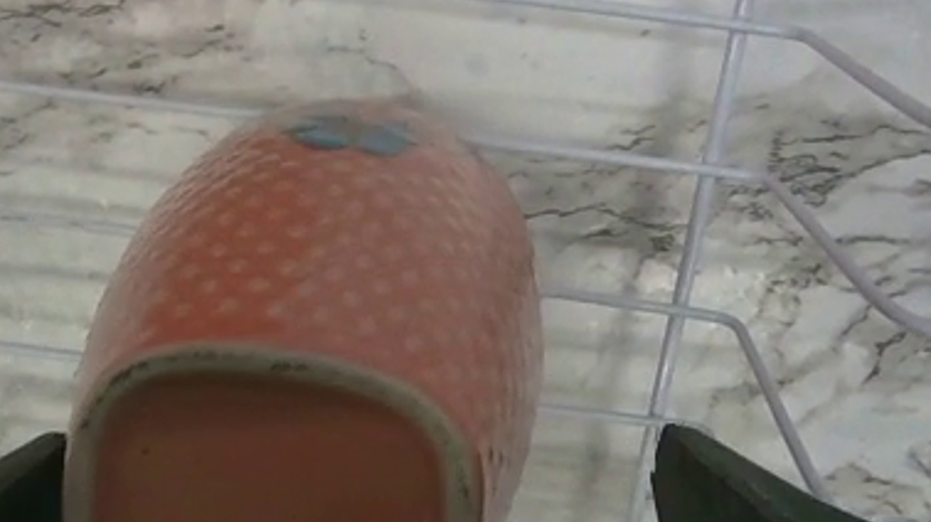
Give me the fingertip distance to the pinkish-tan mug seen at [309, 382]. 37 mm, roughly.
